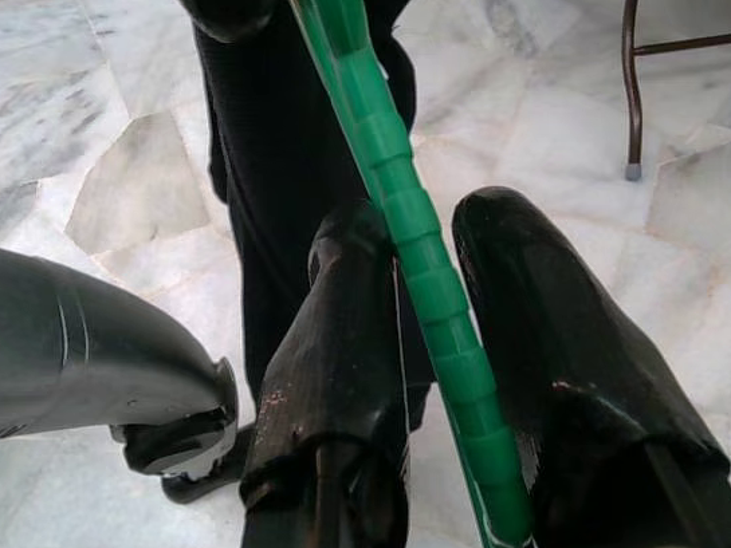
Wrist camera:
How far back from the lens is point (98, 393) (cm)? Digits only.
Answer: 31.2
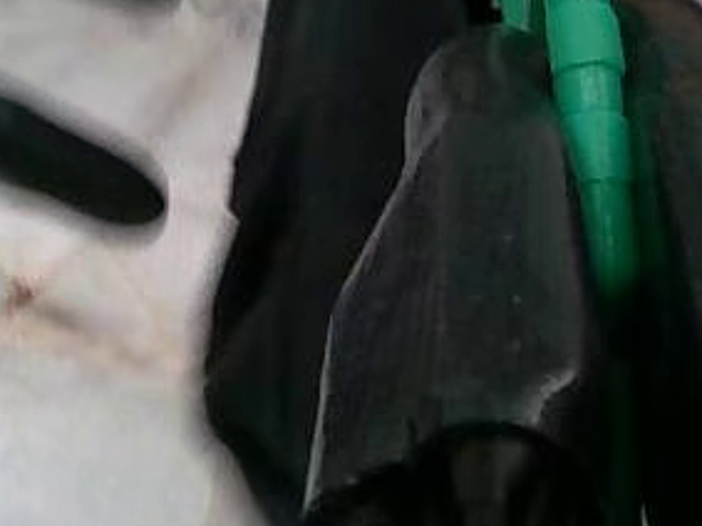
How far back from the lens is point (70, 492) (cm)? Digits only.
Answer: 90.2
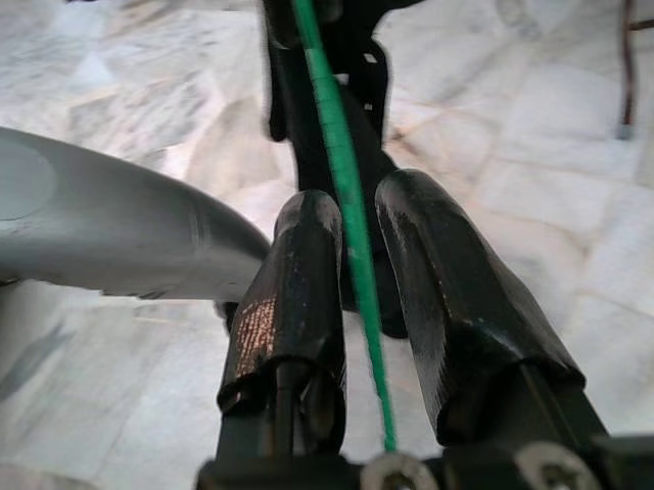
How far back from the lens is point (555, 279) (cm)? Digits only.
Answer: 76.9
